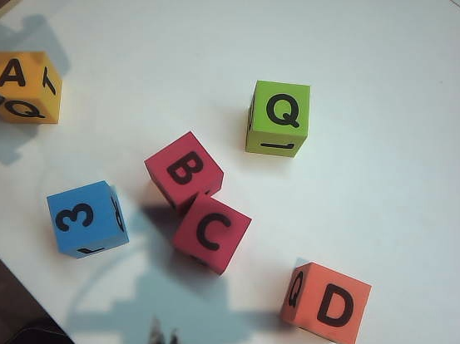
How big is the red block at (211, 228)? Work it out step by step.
Real size ≈ 5.1 cm
Endpoints: (196, 258), (225, 205)
Size in the image = √((225 - 196)² + (258 - 205)²) = 60 px
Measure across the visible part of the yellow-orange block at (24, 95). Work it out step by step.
Real size ≈ 6.8 cm
Endpoints: (24, 51), (24, 122)
Size in the image = 122 - 51 = 71 px
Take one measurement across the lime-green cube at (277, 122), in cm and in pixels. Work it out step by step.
Real size ≈ 6.9 cm
Endpoints: (274, 155), (282, 83)
Size in the image = √((282 - 274)² + (155 - 83)²) = 72 px
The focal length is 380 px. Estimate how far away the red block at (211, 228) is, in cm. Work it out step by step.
Depth = focal length × real size / size in the image = 380 × 5.1 / 60 = 32.3 cm
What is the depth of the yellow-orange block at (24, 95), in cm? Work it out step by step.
Depth = focal length × real size / size in the image = 380 × 6.8 / 71 = 36.4 cm
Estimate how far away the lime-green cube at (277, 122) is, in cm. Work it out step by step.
Depth = focal length × real size / size in the image = 380 × 6.9 / 72 = 36.4 cm
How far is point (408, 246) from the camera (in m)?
0.363
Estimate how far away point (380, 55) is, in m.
0.418
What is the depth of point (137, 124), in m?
0.393
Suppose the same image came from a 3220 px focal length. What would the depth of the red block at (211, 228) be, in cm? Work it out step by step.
Depth = focal length × real size / size in the image = 3220 × 5.1 / 60 = 273.7 cm
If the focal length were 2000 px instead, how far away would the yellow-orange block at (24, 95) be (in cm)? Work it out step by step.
Depth = focal length × real size / size in the image = 2000 × 6.8 / 71 = 191.5 cm
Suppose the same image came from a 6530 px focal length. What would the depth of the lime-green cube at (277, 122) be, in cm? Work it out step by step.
Depth = focal length × real size / size in the image = 6530 × 6.9 / 72 = 625.8 cm
